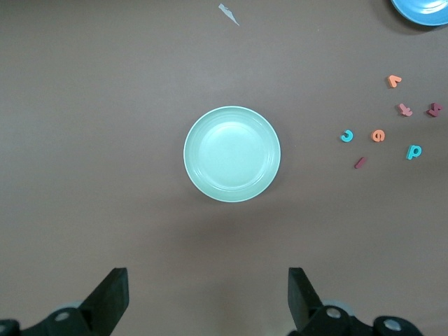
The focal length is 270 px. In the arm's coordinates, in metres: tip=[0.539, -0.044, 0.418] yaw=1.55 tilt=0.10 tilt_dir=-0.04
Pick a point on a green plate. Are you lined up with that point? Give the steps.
Green plate: pixel (232, 145)
Spot straight below the gripper: (221, 162)
Error right in the image ≈ 0.024 m
Error up in the image ≈ 0.037 m
Image right, in the arm's axes = (cos(yaw), sin(yaw)) = (cos(1.55), sin(1.55)) = (0.021, 1.000)
Image up, in the arm's axes = (-sin(yaw), cos(yaw)) = (-1.000, 0.021)
Move = error right * image right + error up * image up = 0.024 * (0.021, 1.000) + 0.037 * (-1.000, 0.021) = (-0.036, 0.025) m
Goal = tip + move = (0.539, -0.044) + (-0.036, 0.025) = (0.503, -0.019) m
Length of the move = sqrt((-0.036)^2 + 0.025^2) = 0.044 m
Lined up (within 0.02 m)? 0.044 >= 0.02, so no
